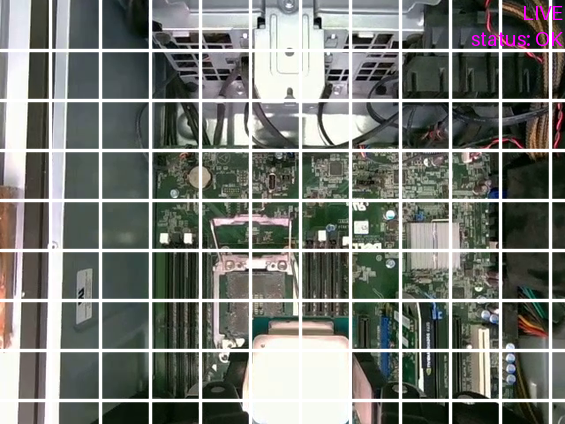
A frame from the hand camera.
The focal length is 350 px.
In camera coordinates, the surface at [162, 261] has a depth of 31.3 cm.
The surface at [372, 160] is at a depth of 31.6 cm.
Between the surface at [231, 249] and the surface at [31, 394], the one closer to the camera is the surface at [31, 394].
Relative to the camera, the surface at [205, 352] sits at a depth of 31.0 cm.
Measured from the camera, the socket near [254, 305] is 31.1 cm away.
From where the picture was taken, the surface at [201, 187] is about 31.2 cm away.
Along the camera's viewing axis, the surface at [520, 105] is 26.9 cm out.
